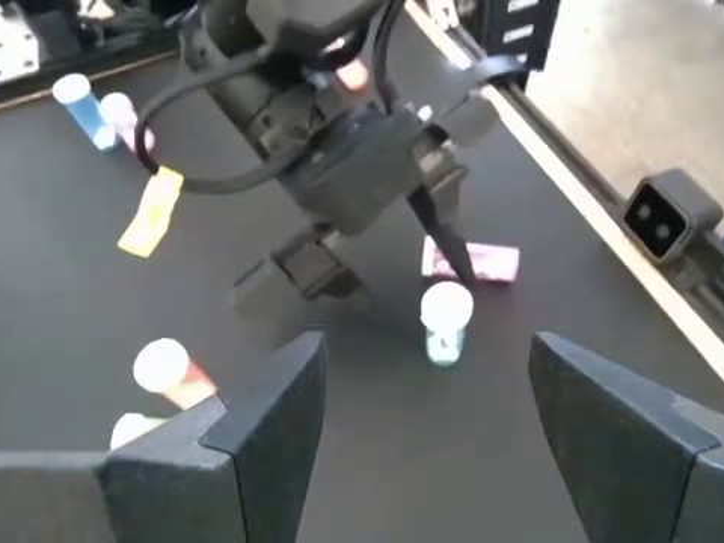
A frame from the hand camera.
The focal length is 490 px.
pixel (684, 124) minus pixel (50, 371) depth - 1.124 metres
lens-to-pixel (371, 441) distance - 0.280 metres
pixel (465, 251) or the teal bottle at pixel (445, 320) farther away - pixel (465, 251)
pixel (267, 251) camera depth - 0.367 metres
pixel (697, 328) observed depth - 0.292 metres
